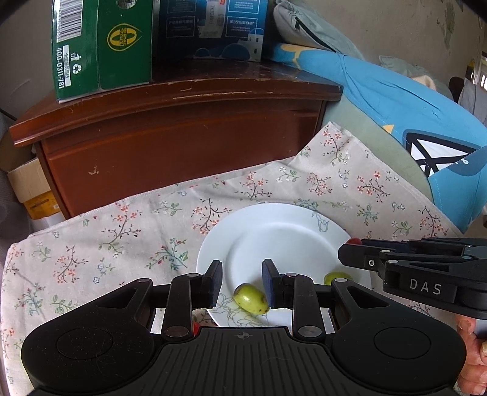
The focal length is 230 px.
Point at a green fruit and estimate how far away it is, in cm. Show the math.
Location: (251, 298)
Opposite edges: (244, 311), (259, 289)
Apparent span = √((259 - 244)² + (311 - 289)²) = 27 px
Actual span ≈ 2.5 cm
Depth = focal length · actual span / apparent span = 230 · 2.5 / 27 = 21.3 cm
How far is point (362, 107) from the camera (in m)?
0.310
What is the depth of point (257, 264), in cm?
25.7
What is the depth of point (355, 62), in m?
0.297
